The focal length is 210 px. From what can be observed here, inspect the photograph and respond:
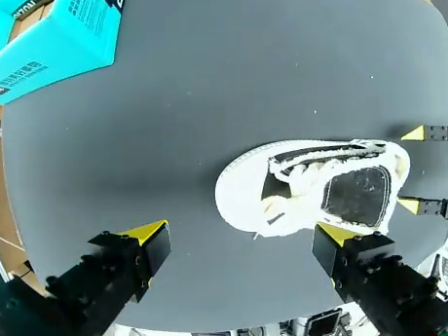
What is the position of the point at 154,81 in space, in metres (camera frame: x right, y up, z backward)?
(-0.091, 0.109, -0.237)

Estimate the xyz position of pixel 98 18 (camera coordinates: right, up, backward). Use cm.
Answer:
(-16.1, 17.6, -16.8)

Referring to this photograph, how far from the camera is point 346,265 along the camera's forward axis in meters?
0.065

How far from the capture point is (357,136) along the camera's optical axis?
9.58 inches

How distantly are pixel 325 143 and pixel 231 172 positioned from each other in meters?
0.116

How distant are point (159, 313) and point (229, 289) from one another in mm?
143

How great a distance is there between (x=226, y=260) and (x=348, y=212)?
17.5 cm

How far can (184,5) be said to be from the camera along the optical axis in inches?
8.74

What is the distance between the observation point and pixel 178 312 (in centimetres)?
28.2

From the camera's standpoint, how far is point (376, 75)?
23.0cm

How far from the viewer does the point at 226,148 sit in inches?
9.71

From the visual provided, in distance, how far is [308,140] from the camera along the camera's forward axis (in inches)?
9.13

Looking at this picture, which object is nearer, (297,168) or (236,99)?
(297,168)

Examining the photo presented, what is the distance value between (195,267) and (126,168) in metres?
0.165

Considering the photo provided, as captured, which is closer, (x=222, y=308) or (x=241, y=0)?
(x=241, y=0)

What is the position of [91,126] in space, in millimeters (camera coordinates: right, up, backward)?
(-188, 54, -244)

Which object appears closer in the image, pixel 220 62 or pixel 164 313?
pixel 220 62

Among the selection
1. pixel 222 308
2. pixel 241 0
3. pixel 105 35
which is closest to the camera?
pixel 105 35

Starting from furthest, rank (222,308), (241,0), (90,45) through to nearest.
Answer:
1. (222,308)
2. (241,0)
3. (90,45)

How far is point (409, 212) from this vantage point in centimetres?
26.0

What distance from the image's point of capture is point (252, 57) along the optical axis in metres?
0.232

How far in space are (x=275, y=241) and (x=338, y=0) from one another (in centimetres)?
39.8

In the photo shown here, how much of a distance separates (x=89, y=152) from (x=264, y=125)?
9.63 inches
